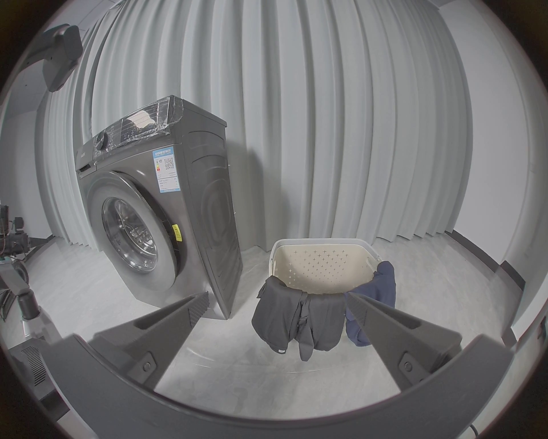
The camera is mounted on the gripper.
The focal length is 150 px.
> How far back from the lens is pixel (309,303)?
13.8 inches.
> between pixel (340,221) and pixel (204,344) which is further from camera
Pixel (340,221).
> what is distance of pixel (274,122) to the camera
29.6 inches.
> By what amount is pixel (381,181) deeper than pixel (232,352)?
15.8 inches.
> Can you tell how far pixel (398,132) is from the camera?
30.1 inches.
